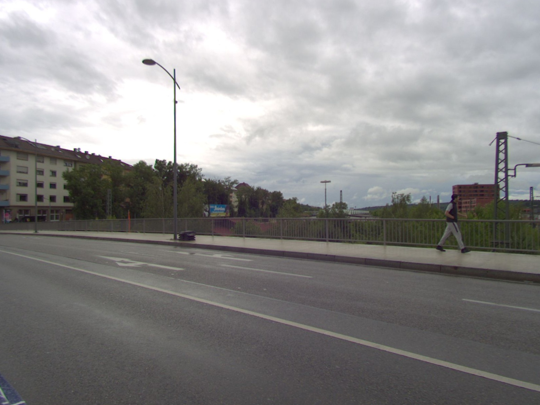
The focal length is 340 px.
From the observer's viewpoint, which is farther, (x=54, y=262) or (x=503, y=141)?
(x=503, y=141)

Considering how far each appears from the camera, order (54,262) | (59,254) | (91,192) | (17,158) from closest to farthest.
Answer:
(54,262)
(59,254)
(91,192)
(17,158)

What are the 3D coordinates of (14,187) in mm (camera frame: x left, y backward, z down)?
(53773, -71242, -3101)

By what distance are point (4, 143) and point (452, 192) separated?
8661 centimetres

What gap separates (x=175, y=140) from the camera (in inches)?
690

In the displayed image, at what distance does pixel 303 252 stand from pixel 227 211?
166 feet

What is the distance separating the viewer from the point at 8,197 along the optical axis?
230 ft

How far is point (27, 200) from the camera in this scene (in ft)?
243

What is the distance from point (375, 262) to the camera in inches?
390

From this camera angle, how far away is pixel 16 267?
893 centimetres

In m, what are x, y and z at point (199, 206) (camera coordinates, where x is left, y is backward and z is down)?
(7.61, -37.05, 0.49)

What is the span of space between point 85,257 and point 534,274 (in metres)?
12.3

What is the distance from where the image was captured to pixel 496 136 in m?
16.7

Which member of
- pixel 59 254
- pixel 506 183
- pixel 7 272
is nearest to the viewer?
pixel 7 272

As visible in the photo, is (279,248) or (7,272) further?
(279,248)

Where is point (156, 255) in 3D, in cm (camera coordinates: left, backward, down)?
(399, -1196, 179)

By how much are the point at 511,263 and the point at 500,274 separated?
0.99 meters

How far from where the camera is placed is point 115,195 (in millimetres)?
73197

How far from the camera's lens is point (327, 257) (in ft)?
35.7

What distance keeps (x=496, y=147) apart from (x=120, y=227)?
80.5ft

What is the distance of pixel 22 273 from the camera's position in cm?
816

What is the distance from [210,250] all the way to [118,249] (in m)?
3.67
